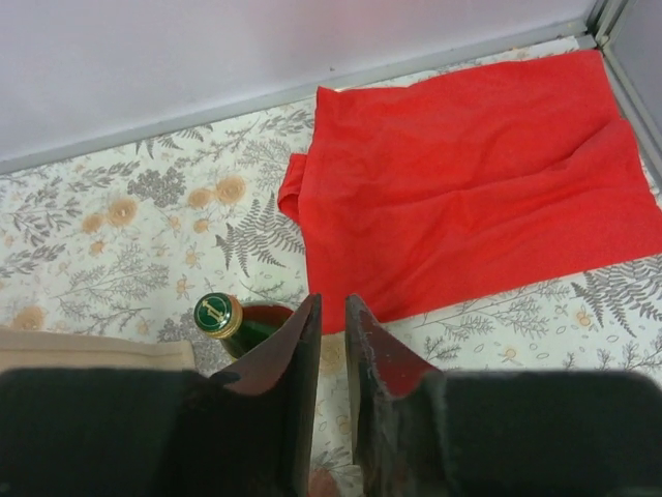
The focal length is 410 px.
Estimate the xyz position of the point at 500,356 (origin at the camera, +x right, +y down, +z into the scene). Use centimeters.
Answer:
(15.9, 10.0, 38.9)

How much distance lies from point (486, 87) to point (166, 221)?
42.3cm

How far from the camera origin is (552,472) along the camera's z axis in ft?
0.096

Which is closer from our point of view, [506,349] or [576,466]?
[576,466]

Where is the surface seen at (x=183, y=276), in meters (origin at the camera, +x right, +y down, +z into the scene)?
(-0.177, 0.028, 0.473)

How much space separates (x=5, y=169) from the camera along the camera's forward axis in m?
0.581

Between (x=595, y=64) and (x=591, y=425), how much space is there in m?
0.569

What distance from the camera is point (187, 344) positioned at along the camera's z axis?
439 mm

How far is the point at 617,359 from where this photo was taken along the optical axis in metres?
0.372

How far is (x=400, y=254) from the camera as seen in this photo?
425 millimetres

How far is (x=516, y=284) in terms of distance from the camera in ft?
1.329

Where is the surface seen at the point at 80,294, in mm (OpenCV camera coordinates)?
(-308, 50, 485)

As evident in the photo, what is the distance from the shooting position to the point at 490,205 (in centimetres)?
42.6

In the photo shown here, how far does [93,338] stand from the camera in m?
0.313

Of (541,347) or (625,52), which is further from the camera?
(625,52)

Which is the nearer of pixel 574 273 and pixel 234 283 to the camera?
pixel 574 273

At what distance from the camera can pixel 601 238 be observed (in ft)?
1.338

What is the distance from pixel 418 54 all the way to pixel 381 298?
1.140ft

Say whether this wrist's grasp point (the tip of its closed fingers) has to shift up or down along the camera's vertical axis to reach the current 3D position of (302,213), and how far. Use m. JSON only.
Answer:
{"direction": "up", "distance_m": 0.062}

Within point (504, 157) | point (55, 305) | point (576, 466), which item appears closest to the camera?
point (576, 466)

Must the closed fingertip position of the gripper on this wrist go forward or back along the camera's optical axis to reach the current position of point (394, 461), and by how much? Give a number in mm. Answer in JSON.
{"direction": "back", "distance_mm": 93}

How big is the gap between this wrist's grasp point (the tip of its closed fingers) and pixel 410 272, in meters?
0.279

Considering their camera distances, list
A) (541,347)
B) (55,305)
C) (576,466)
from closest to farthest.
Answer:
1. (576,466)
2. (541,347)
3. (55,305)

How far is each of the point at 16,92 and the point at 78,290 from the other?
0.835 ft

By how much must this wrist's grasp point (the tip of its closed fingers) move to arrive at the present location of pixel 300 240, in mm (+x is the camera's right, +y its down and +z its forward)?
(-39, -33, 318)

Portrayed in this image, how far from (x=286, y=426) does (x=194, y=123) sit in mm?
568

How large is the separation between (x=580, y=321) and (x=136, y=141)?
23.14 inches
